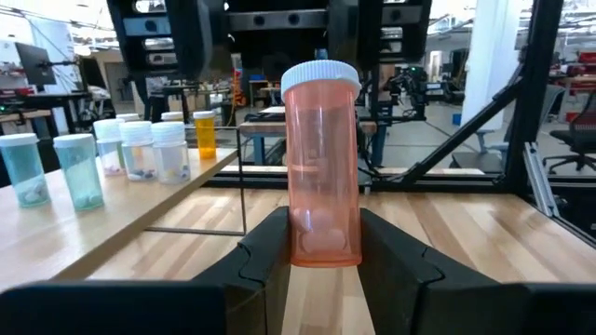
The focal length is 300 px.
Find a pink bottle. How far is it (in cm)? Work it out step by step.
Location: (319, 83)
Edge pixels: (320, 60), (321, 266)
Span in pixels = √((321 - 320)² + (266 - 60)²) = 206 px
True span ≈ 6.5 cm
Distance = focal length · true span / span in pixels = 300 · 6.5 / 206 = 9.5 cm
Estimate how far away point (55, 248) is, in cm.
19.7
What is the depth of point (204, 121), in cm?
40.5
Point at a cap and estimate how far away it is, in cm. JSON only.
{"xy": [75, 140], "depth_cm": 24.4}
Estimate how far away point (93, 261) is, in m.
0.19
